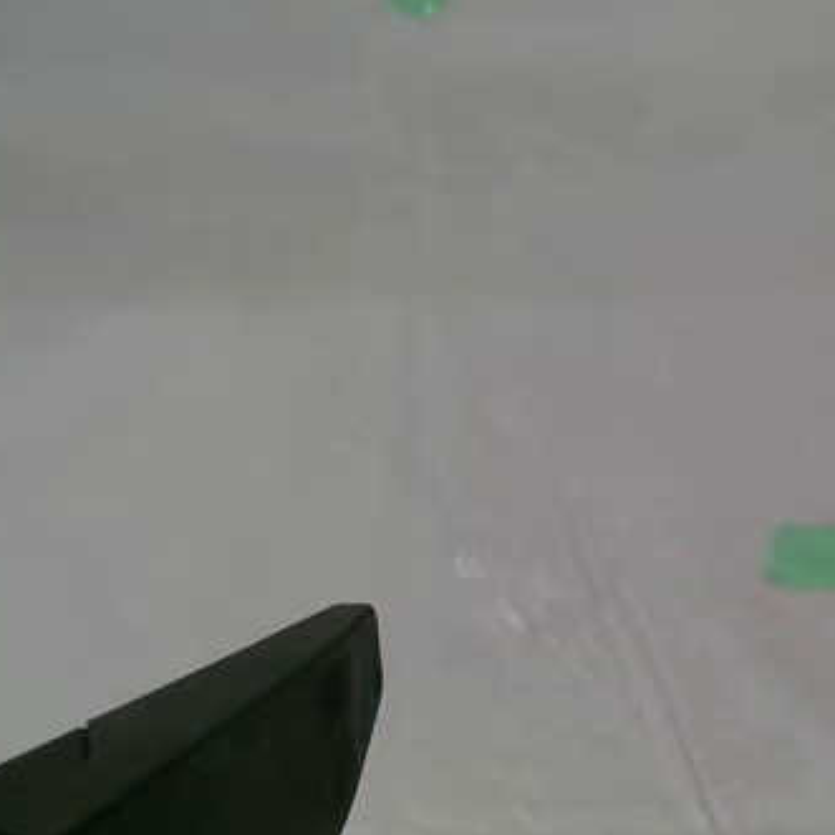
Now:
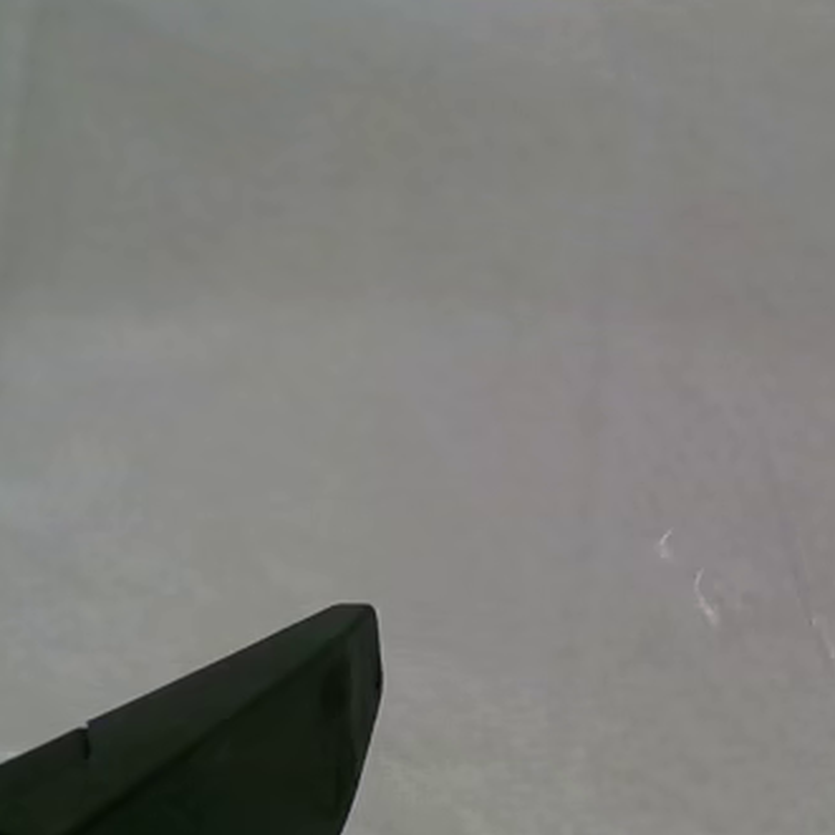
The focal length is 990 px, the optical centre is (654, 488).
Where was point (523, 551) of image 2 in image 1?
[349, 577]
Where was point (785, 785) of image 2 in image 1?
[589, 766]
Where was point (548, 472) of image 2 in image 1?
[367, 506]
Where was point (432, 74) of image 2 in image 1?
[246, 161]
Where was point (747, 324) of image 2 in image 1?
[534, 363]
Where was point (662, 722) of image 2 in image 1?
[478, 718]
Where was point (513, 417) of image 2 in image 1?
[334, 460]
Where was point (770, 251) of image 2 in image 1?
[550, 298]
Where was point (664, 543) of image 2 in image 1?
[472, 561]
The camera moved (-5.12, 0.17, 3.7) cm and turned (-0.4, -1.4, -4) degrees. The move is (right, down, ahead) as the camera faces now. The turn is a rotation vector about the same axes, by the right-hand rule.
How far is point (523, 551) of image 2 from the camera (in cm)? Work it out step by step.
In image 1: (349, 577)
Lens distortion: small
Without the rotation = (349, 577) rotated by (0.4, 1.4, 4) degrees = (370, 549)
Disparity in x = 370 - 523 = -153 px
Pixels from centre = 370 - 654 = -284 px
Depth = (focal length × move right - pixels from centre × move ahead) / disparity = (990 × (-5.12) - (-284) × 3.7) / (-153) = (-5068.8 - (-1050.8)) / (-153) = -4018 / (-153) = 26.3 cm
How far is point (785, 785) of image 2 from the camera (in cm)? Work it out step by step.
In image 1: (589, 766)
Lens distortion: small
Without the rotation = (589, 766) rotated by (0.4, 1.4, 4) degrees = (594, 754)
Disparity in x = 594 - 785 = -191 px
Pixels from centre = 594 - 654 = -60 px
Depth = (focal length × move right - pixels from centre × move ahead) / disparity = (990 × (-5.12) - (-60) × 3.7) / (-191) = (-5068.8 - (-222)) / (-191) = -4846.8 / (-191) = 25.4 cm
